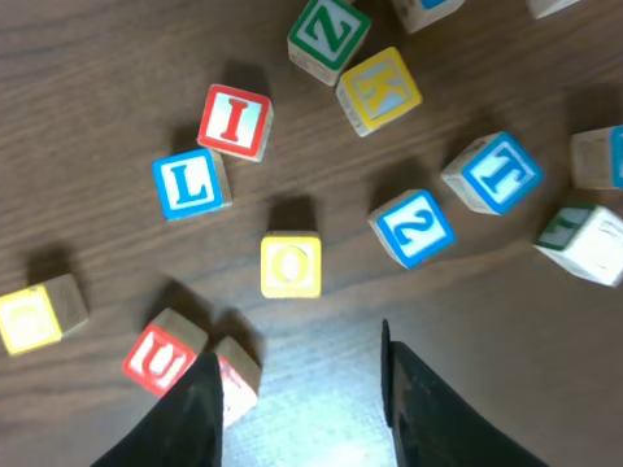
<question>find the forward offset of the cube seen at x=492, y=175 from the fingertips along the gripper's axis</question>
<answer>Around 12.4 centimetres to go.</answer>
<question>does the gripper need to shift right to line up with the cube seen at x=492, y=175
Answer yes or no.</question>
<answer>Yes</answer>
